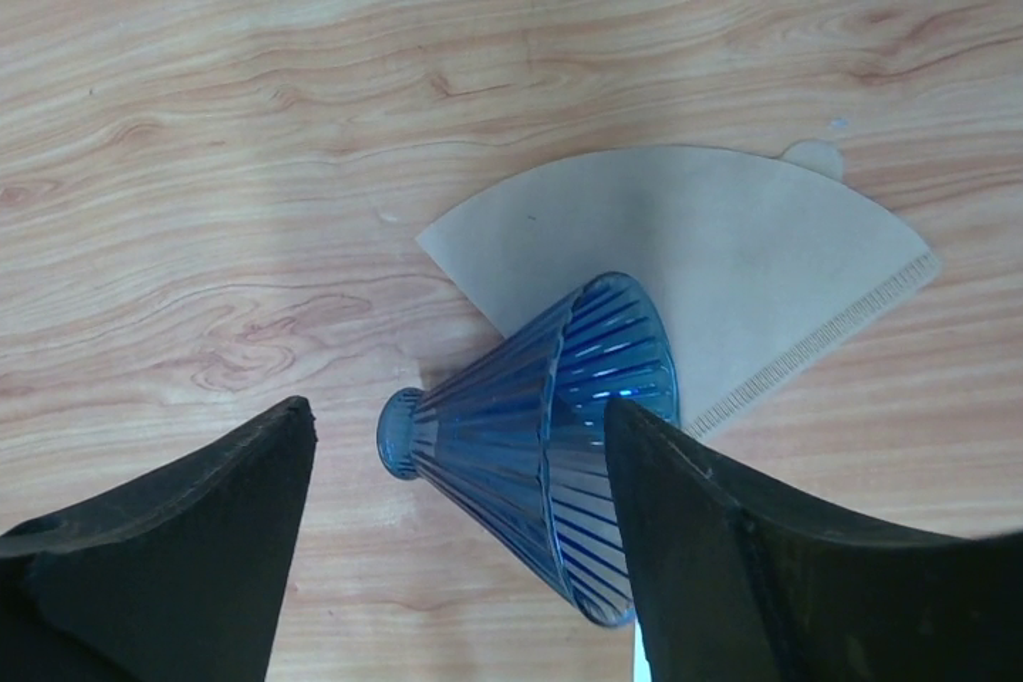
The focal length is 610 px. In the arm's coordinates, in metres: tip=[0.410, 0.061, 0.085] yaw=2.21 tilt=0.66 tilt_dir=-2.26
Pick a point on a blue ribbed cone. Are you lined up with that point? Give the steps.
Blue ribbed cone: at (495, 436)
Spot straight below the gripper: (455, 384)
Error right in the picture ≈ 0.014 m
Error up in the picture ≈ -0.006 m
Picture right, in the arm's axes = (cos(yaw), sin(yaw)) = (cos(2.21), sin(2.21)) = (-0.597, 0.803)
Picture up, in the arm's axes = (-sin(yaw), cos(yaw)) = (-0.803, -0.597)
Move = error right × picture right + error up × picture up = 0.014 × (-0.597, 0.803) + (-0.006) × (-0.803, -0.597) = (-0.004, 0.015) m
New position = tip + move = (0.410, 0.061) + (-0.004, 0.015) = (0.406, 0.076) m
Length of the move = √((-0.004)² + 0.015²) = 0.016 m
Lined up (within 0.02 m)? 0.016 < 0.02, so yes
